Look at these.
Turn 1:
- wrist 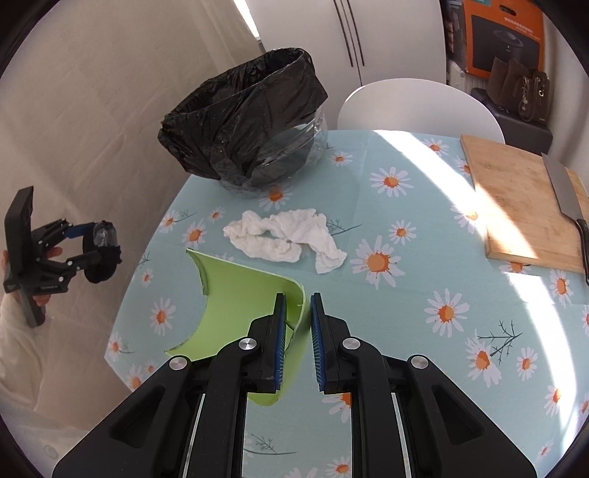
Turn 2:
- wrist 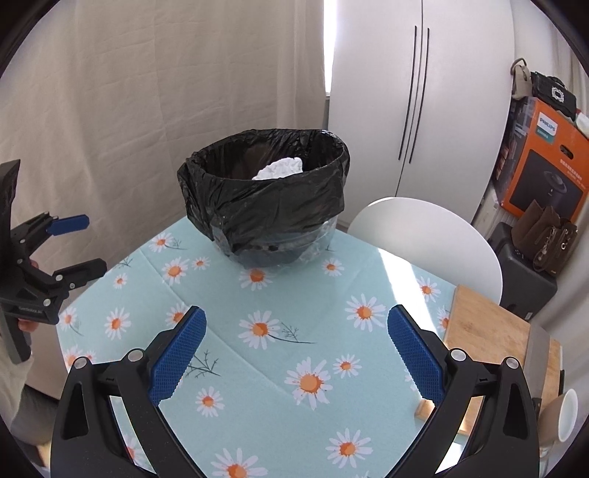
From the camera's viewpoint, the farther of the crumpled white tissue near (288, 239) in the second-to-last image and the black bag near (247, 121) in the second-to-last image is the crumpled white tissue.
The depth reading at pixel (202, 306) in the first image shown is 298 mm.
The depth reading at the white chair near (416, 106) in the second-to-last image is 369 mm.
